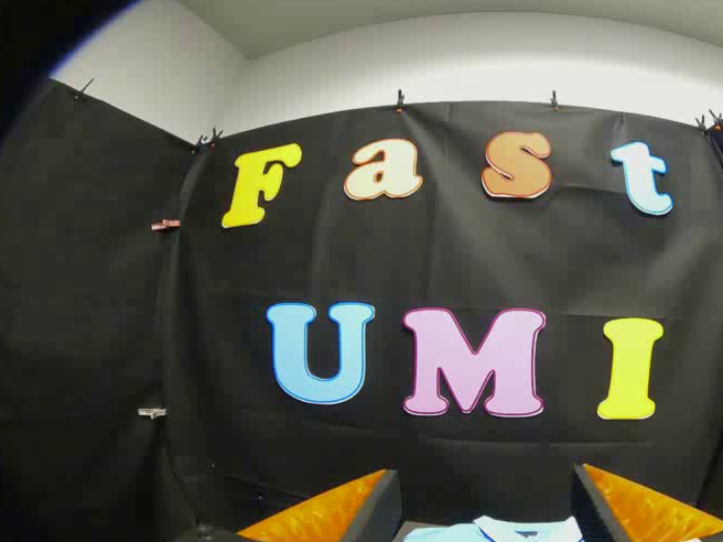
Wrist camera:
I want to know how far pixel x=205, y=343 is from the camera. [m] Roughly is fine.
Roughly 1.15 meters from the viewpoint.
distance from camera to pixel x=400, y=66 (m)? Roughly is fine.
1.18 meters or so.
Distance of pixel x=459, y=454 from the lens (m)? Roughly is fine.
The camera is 0.76 meters from pixel x=459, y=454.
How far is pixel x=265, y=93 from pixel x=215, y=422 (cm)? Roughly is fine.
That's roughly 156 centimeters.
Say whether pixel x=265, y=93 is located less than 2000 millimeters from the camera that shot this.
Yep.
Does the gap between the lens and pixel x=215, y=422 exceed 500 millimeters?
Yep.
